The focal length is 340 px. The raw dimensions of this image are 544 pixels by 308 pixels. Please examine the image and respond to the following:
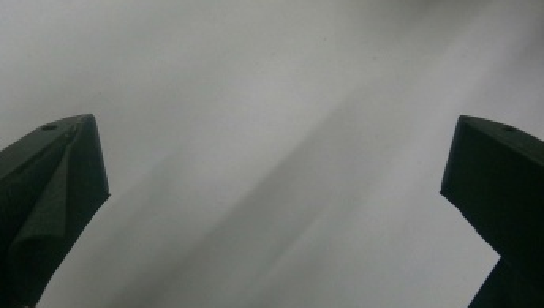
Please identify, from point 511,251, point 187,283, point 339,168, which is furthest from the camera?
point 339,168

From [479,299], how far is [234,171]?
0.118 metres

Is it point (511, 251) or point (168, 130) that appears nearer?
point (511, 251)

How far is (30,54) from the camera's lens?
0.112 m

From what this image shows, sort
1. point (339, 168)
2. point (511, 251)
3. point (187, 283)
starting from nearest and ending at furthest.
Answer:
point (511, 251) → point (187, 283) → point (339, 168)

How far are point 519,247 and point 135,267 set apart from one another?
0.105 m

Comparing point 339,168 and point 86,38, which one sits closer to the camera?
point 86,38

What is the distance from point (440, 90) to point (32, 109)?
0.163 meters

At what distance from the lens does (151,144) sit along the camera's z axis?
11.9 centimetres

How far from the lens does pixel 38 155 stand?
6.2 cm

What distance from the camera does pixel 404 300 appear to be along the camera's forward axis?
139 mm

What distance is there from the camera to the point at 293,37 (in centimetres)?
14.0

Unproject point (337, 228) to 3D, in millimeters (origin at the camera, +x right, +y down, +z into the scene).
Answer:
(25, 29, 135)

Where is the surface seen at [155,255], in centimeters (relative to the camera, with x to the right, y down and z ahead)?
(-3.9, 3.4, 11.5)

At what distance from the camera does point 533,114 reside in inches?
6.74

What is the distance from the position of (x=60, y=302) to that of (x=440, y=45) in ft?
0.601

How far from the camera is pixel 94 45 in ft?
0.386

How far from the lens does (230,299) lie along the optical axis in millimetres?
120

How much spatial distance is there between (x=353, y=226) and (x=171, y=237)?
69 mm

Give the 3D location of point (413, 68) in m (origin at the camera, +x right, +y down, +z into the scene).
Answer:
(0.063, -0.038, 0.155)

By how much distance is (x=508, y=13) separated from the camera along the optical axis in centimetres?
17.6

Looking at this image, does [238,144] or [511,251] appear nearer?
[511,251]

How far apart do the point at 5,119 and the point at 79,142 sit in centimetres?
5.7
